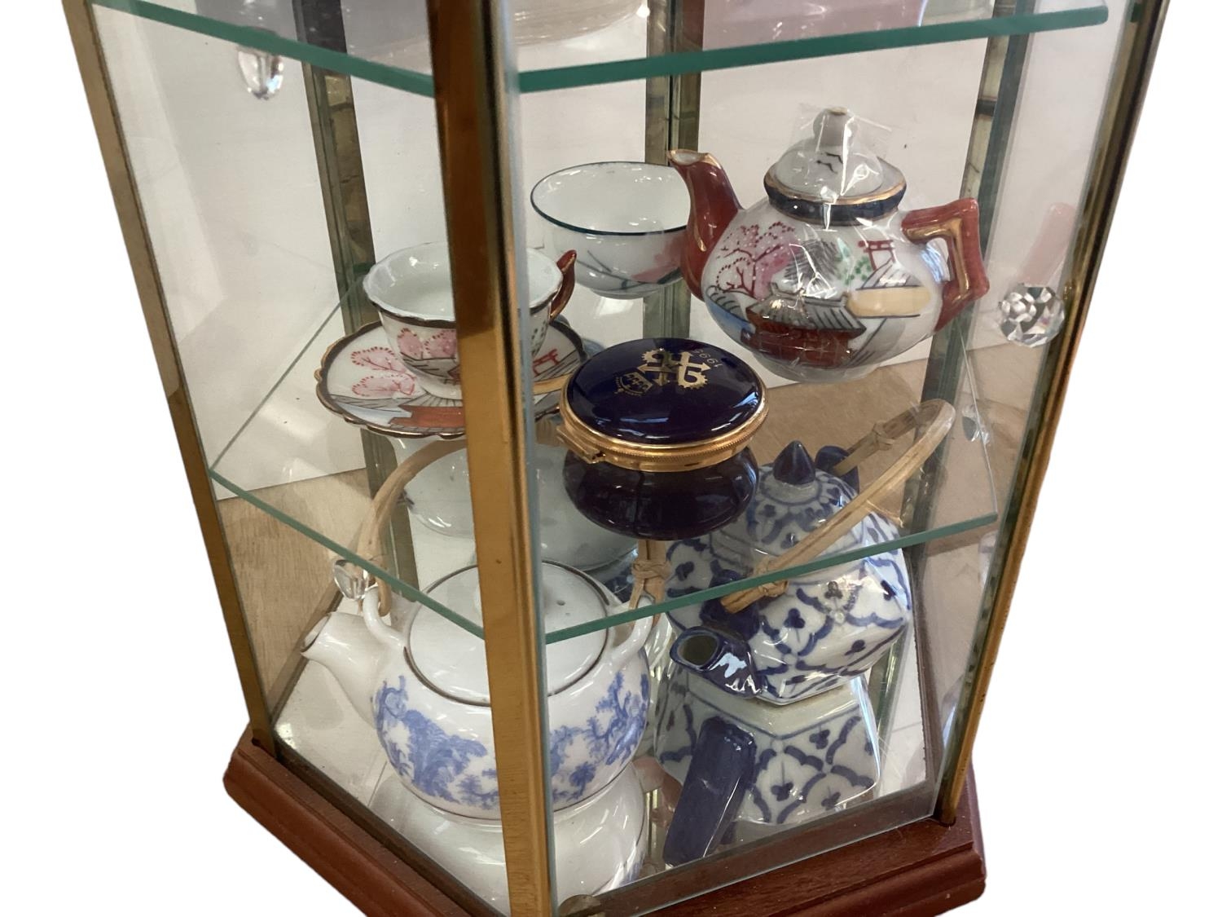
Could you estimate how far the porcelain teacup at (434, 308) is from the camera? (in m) 0.462
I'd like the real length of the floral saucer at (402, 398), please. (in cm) 7.2
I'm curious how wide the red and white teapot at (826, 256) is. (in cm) 8.0
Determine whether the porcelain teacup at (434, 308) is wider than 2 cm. Yes
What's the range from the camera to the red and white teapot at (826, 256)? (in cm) 44.7
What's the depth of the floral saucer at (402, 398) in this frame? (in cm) 47.2
